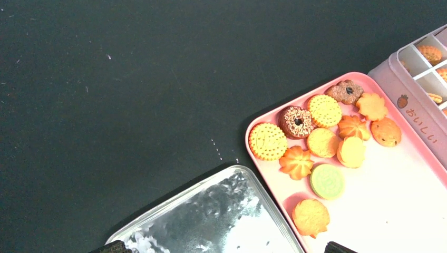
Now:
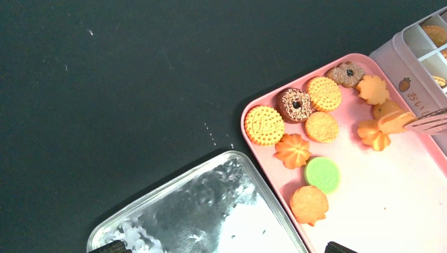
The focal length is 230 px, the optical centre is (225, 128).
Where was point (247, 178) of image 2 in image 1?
[251, 191]
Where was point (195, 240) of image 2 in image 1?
[202, 250]
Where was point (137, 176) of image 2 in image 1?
[149, 189]
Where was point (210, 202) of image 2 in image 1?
[216, 213]
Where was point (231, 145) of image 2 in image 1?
[236, 160]
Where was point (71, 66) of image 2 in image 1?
[91, 87]
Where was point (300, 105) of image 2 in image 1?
[302, 122]
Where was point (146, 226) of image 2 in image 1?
[156, 236]
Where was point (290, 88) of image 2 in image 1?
[291, 106]
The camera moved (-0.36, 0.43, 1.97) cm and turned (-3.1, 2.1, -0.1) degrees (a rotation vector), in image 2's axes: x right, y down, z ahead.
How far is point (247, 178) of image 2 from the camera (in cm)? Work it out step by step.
Same point in image 1: (251, 191)
Lens distortion: small
With the camera's turn undone = (251, 191) rotated by (3.1, -2.1, 0.1) degrees = (242, 178)
Disparity in x = 242 − 247 = -5 px, too small to triangulate
Estimated depth ≈ 26.1 cm
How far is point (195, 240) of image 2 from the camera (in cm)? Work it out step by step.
Same point in image 1: (202, 250)
Lens distortion: small
With the camera's turn undone = (202, 250) rotated by (3.1, -2.1, 0.1) degrees = (194, 235)
Disparity in y = 235 − 240 = -5 px, too small to triangulate
Estimated depth ≈ 23.7 cm
